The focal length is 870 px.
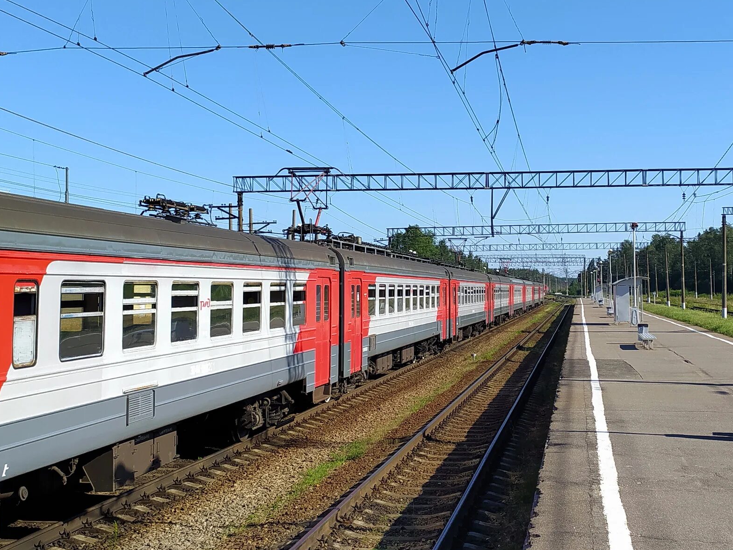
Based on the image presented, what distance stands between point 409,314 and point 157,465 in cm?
1422

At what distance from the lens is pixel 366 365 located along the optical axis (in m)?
19.4

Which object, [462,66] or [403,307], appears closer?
[462,66]

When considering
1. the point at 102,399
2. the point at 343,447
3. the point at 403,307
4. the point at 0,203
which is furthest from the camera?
the point at 403,307

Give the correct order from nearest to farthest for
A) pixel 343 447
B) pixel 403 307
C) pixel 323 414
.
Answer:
pixel 343 447 → pixel 323 414 → pixel 403 307

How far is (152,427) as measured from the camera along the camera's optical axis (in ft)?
31.3

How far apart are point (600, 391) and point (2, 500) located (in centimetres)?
1095

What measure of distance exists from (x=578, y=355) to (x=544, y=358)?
2974 millimetres

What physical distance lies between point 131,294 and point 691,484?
19.4 feet

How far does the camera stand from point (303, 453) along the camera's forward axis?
12.8 metres

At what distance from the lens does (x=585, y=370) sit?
20.1m

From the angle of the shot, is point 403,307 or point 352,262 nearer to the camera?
point 352,262

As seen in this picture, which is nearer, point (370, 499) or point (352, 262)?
point (370, 499)

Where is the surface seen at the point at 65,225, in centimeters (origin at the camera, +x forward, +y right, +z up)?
(807, -264, 45)

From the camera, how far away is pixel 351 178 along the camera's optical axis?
125 ft

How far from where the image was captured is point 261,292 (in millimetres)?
12729

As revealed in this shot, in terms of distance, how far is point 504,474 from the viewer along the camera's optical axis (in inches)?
444

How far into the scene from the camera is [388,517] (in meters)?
9.38

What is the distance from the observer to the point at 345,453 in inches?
498

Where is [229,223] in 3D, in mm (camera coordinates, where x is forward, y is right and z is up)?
(18982, -2857, 1128)

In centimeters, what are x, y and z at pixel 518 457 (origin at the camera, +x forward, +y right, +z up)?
(1238, 218, -258)

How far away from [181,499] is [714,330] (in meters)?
32.0

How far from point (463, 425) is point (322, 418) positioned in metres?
2.61
